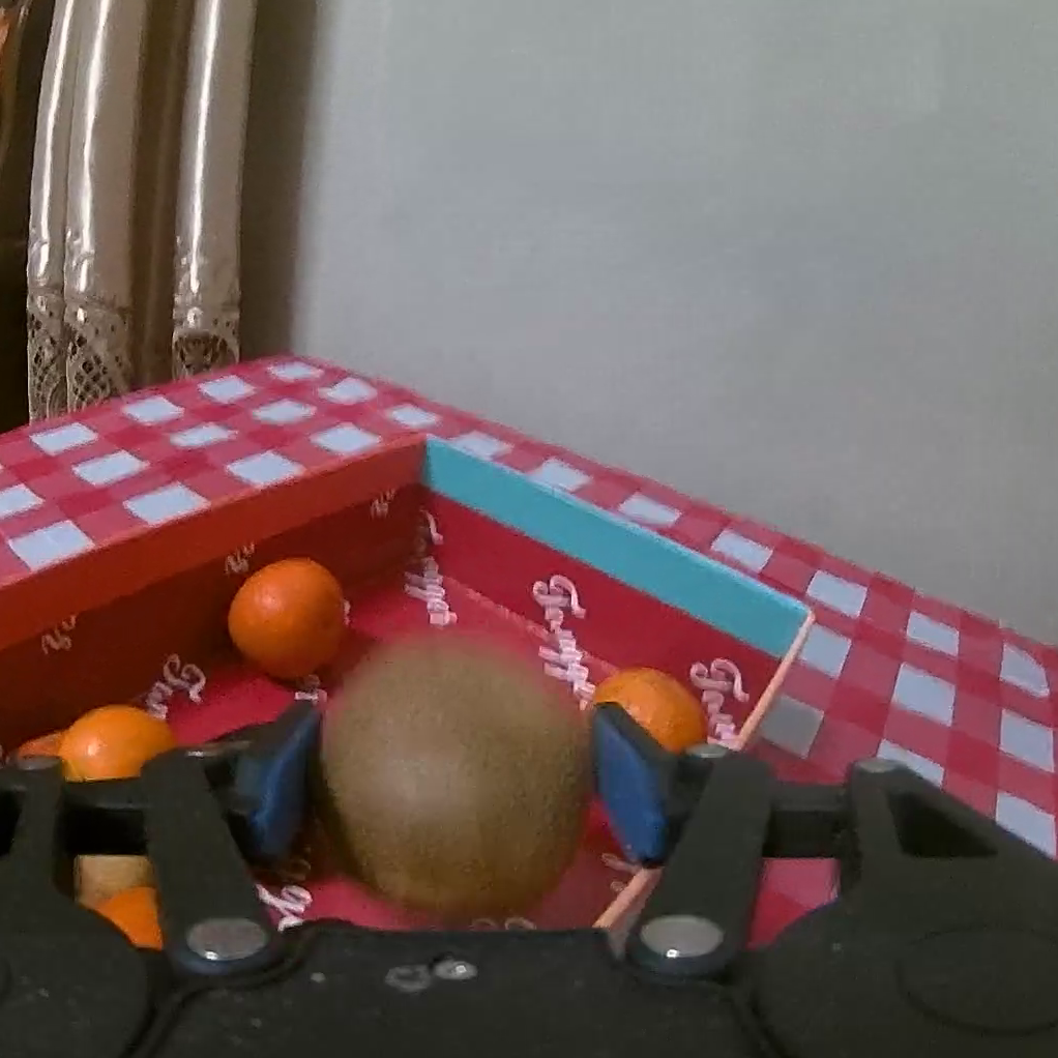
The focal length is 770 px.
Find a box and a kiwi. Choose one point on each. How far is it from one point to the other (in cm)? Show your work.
Box: pixel (433, 535), depth ≈ 31.1 cm
Kiwi: pixel (456, 764), depth ≈ 10.6 cm
Offset across the image ≈ 3.3 cm
Depth offset = 31.1 − 10.6 = 20.5 cm
Distance = √(offset across the image² + depth offset²) = √(3.3² + 20.5²) = 20.8 cm
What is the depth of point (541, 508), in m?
0.278
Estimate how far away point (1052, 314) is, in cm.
30.6
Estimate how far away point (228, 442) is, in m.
0.410
